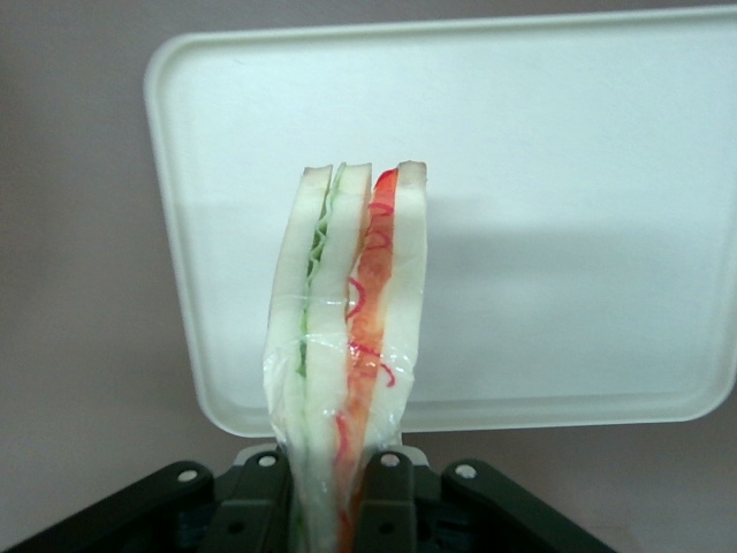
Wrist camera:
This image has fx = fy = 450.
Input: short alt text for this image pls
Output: Gripper with wrapped sandwich over white tray
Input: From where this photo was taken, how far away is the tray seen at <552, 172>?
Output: 280mm.
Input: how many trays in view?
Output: One
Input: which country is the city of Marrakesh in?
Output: Morocco
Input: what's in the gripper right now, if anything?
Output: It's holding a sandwich in clear plastic wrap by its lower end.
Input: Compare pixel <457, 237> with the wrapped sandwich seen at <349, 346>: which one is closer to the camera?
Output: The wrapped sandwich seen at <349, 346>.
